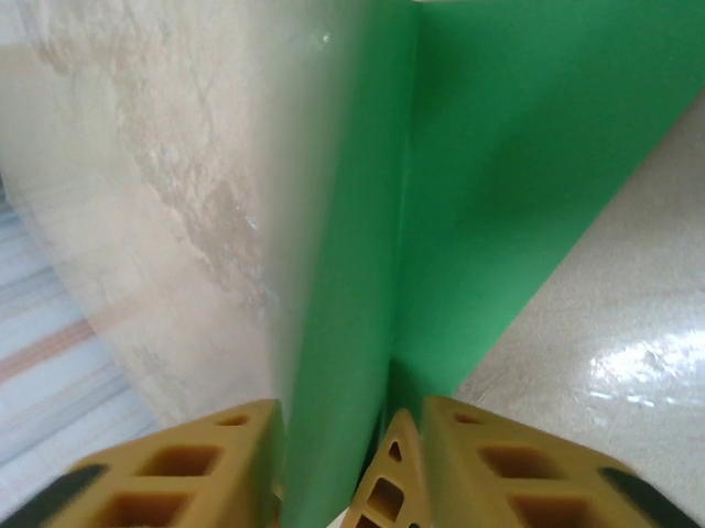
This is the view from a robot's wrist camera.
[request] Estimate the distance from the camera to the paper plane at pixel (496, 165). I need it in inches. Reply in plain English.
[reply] From the lens, the paper plane at pixel (496, 165) is about 4.6in away.
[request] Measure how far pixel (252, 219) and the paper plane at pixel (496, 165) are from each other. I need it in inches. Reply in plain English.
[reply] Taking depth into account, pixel (252, 219) and the paper plane at pixel (496, 165) are 5.3in apart.
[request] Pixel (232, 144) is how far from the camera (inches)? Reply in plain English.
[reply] Looking through the camera, pixel (232, 144) is about 8.0in away.
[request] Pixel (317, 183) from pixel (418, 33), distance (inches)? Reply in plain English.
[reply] The real-world distance between pixel (317, 183) and pixel (418, 33) is approximately 2.8in.
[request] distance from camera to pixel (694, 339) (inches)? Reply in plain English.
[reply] The estimated depth of pixel (694, 339) from the camera is 4.2in.
